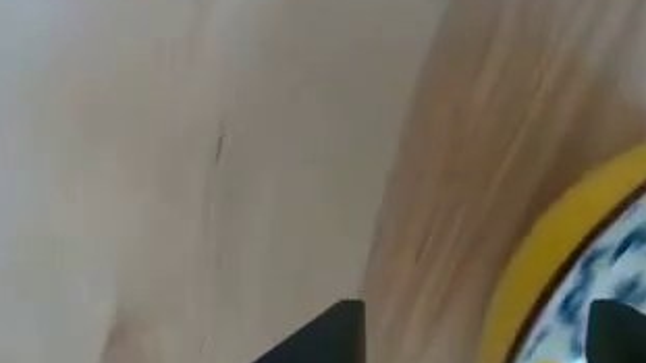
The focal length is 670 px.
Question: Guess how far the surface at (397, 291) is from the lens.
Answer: Around 0.170 m.

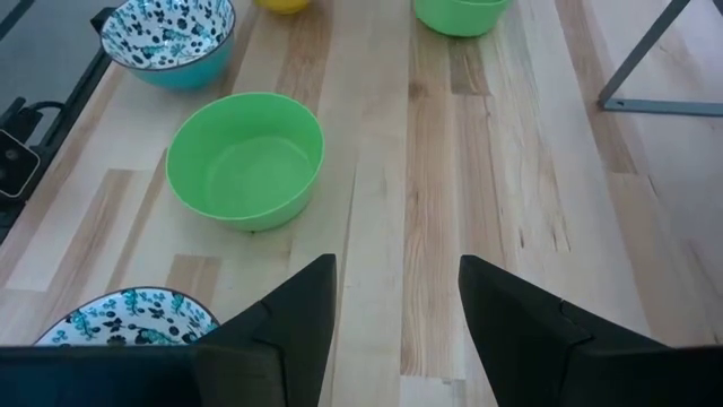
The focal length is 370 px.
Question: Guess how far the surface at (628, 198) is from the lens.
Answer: Around 0.307 m.

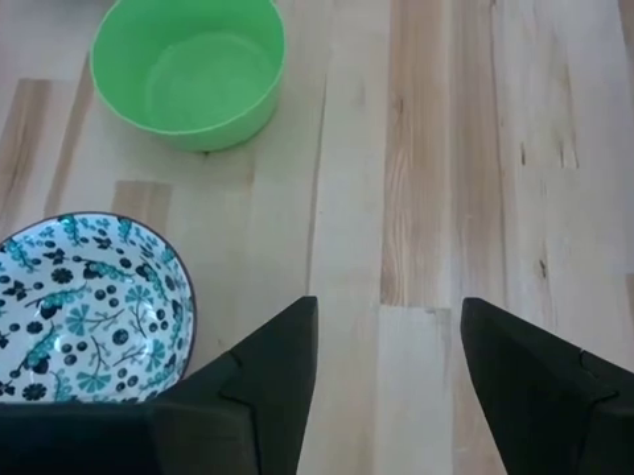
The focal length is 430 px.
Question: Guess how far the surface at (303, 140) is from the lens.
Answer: Around 0.293 m.

